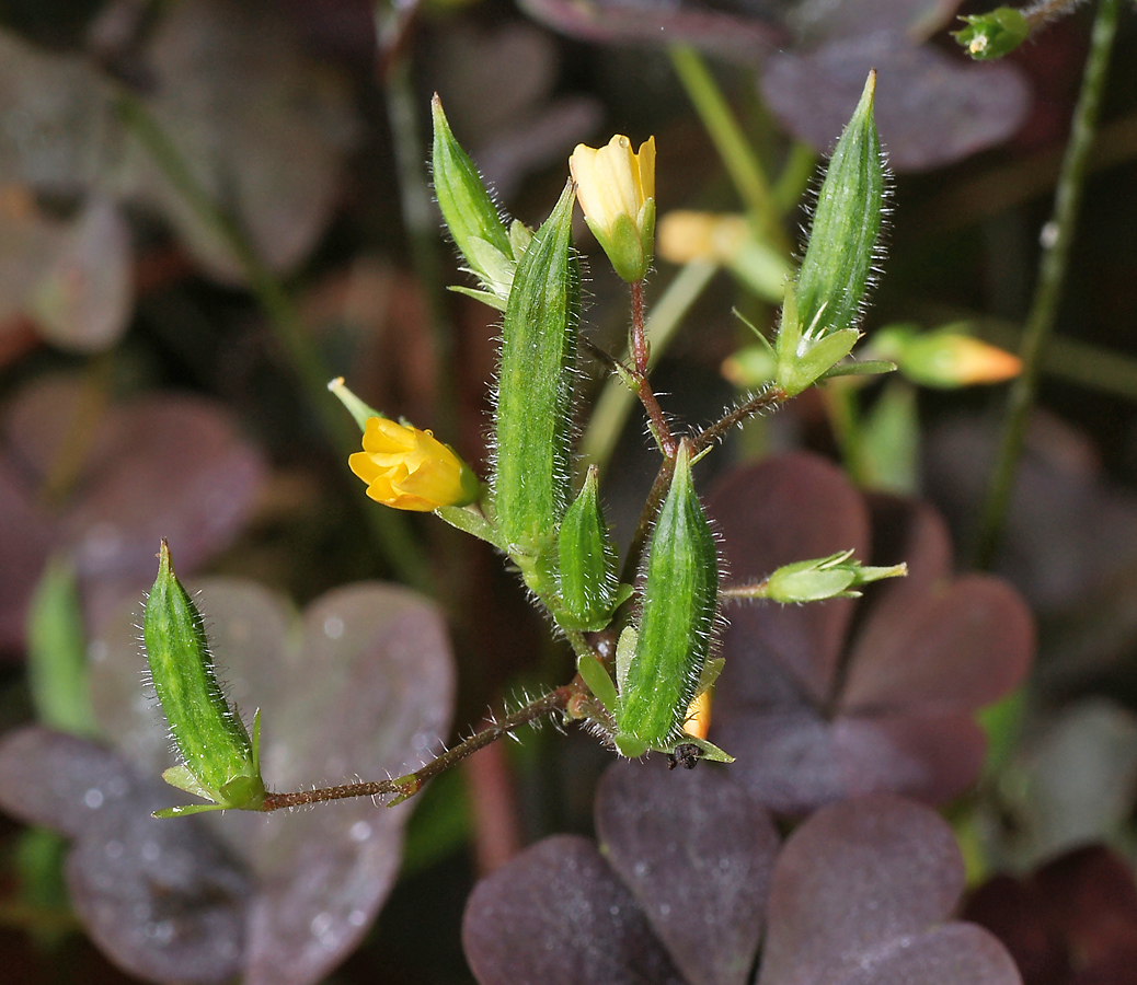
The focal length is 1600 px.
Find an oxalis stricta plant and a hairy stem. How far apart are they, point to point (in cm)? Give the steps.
Oxalis stricta plant: at (543, 487), depth: about 5.7 cm
Hairy stem: at (433, 766), depth: about 5.5 cm
Difference in the image plane: about 1.0 cm
Depth difference = 5.7 - 5.5 = 0.2 cm
Total distance = sqrt(difference in the image plane^2 + depth difference^2) = sqrt(1.0^2 + 0.2^2) = 1.0 cm
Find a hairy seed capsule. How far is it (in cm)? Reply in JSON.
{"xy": [537, 385], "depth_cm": 5.6}
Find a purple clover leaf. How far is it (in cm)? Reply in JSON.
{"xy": [858, 652], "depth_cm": 8.1}
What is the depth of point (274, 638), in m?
0.083
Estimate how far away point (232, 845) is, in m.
0.079
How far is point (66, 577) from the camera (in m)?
0.106
